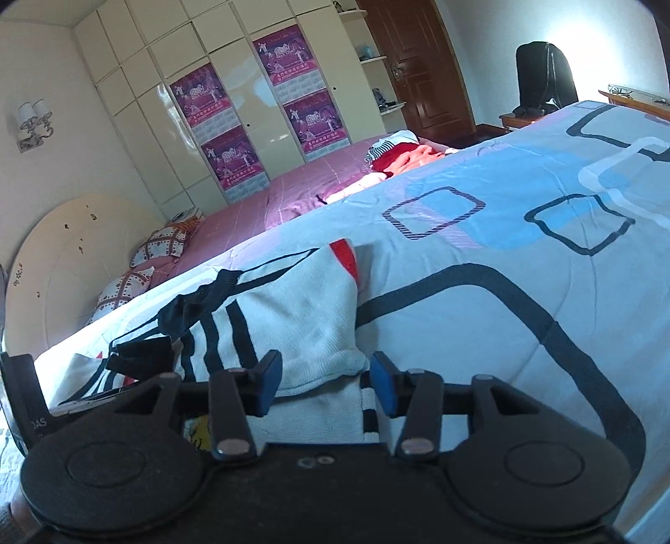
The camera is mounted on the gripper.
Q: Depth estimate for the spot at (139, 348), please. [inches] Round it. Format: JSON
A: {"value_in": 12}
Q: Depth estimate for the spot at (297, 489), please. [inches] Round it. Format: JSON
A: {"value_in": 2}
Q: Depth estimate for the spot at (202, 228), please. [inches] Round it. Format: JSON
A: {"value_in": 77}
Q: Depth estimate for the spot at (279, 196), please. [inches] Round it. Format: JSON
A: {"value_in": 62}
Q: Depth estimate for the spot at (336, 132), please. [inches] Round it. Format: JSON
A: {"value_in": 95}
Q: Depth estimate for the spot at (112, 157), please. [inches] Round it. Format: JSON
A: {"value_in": 74}
